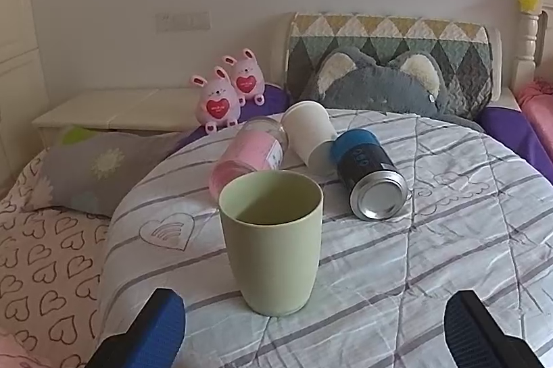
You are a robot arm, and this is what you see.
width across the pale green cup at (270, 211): 7 centimetres
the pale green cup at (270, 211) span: 12 centimetres
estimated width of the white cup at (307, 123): 6 centimetres
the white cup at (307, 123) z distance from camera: 55 centimetres
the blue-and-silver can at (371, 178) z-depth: 43 centimetres
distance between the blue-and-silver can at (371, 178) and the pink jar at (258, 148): 14 centimetres
